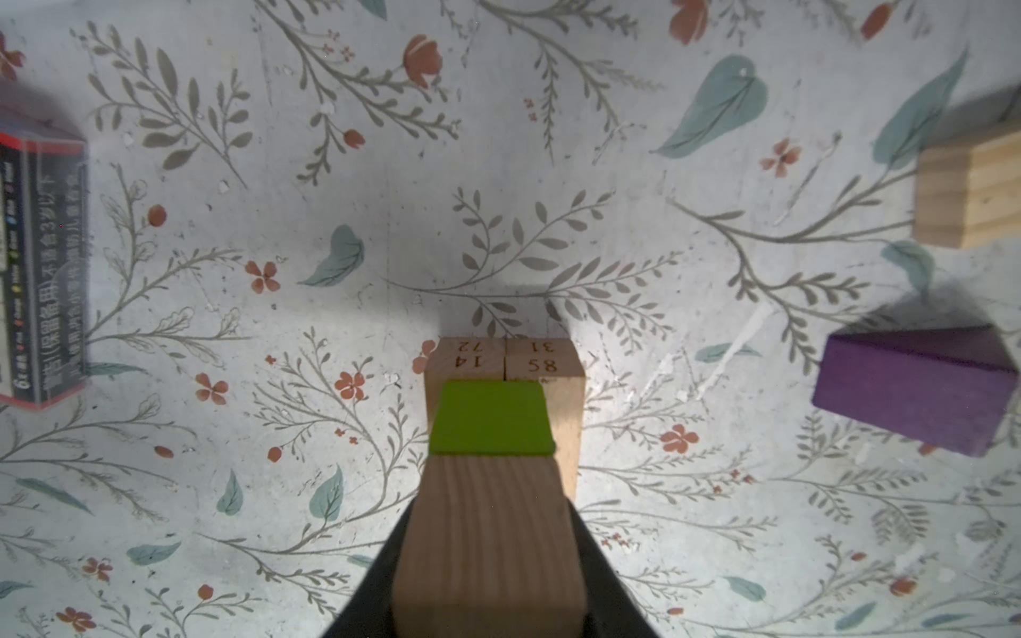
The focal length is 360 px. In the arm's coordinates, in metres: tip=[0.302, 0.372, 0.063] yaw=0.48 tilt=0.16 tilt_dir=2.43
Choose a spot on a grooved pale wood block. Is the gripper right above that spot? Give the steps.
Grooved pale wood block: pixel (485, 508)
Going straight down, the gripper lands at: (496, 400)
Offset right in the picture ≈ 0.001 m
Offset up in the picture ≈ 0.023 m (as if seen from straight overhead; perspective puts the point's pixel below the landing spot)
Picture right, in the arm's axes = (cos(yaw), sin(yaw)) = (cos(0.48), sin(0.48)) = (0.887, 0.462)
Picture up, in the arm's axes = (-sin(yaw), cos(yaw)) = (-0.462, 0.887)
Move = offset right × picture right + offset up × picture up = 0.001 × (0.887, 0.462) + 0.023 × (-0.462, 0.887) = (-0.010, 0.021) m
Goal = tip + move = (0.302, 0.372) + (-0.010, 0.021) = (0.292, 0.393) m
Length of the move = √((-0.010)² + 0.021²) = 0.023 m
Lined up (within 0.02 m)? 0.023 ≥ 0.02, so no
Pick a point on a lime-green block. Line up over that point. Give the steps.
Lime-green block: pixel (492, 416)
Going straight down, the gripper lands at: (496, 400)
Offset right in the picture ≈ 0.001 m
Offset up in the picture ≈ 0.025 m (as if seen from straight overhead; perspective puts the point's pixel below the landing spot)
Picture right, in the arm's axes = (cos(yaw), sin(yaw)) = (cos(0.48), sin(0.48)) = (0.887, 0.462)
Picture up, in the arm's axes = (-sin(yaw), cos(yaw)) = (-0.462, 0.887)
Move = offset right × picture right + offset up × picture up = 0.001 × (0.887, 0.462) + 0.025 × (-0.462, 0.887) = (-0.011, 0.023) m
Goal = tip + move = (0.302, 0.372) + (-0.011, 0.023) = (0.291, 0.395) m
Length of the move = √((-0.011)² + 0.023²) = 0.025 m
Lined up to begin with (within 0.02 m)? 0.025 ≥ 0.02, so no
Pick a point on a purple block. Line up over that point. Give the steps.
Purple block: pixel (911, 387)
Going straight down, the gripper lands at: (496, 400)
Offset right in the picture ≈ 0.140 m
Offset up in the picture ≈ 0.016 m
Picture right, in the arm's axes = (cos(yaw), sin(yaw)) = (cos(0.48), sin(0.48)) = (0.887, 0.462)
Picture up, in the arm's axes = (-sin(yaw), cos(yaw)) = (-0.462, 0.887)
Move = offset right × picture right + offset up × picture up = 0.140 × (0.887, 0.462) + 0.016 × (-0.462, 0.887) = (0.117, 0.079) m
Goal = tip + move = (0.302, 0.372) + (0.117, 0.079) = (0.419, 0.451) m
Length of the move = √(0.117² + 0.079²) = 0.141 m
Lined up to begin with (within 0.02 m)? 0.141 ≥ 0.02, so no
